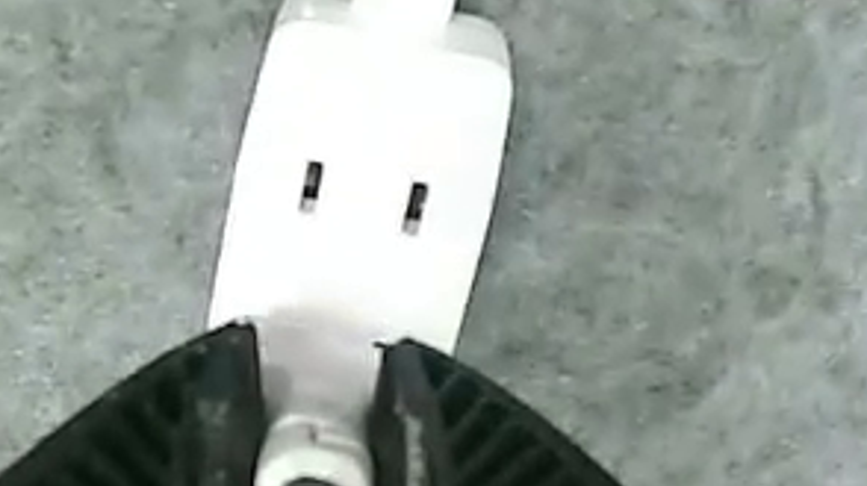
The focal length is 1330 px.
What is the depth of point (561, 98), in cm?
16.7
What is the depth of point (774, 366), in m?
0.189
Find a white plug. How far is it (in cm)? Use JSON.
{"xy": [370, 163], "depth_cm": 14.6}
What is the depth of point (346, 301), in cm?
14.7
